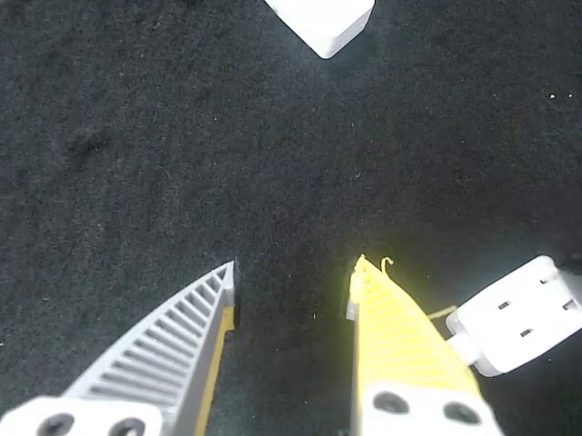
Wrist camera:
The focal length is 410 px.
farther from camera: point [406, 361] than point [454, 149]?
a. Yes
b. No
b
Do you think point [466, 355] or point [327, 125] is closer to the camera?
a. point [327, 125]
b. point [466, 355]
b
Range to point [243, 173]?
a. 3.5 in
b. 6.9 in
b
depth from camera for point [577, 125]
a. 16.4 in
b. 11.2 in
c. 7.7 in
c
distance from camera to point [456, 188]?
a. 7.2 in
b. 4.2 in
a
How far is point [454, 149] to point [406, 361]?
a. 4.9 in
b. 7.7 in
a
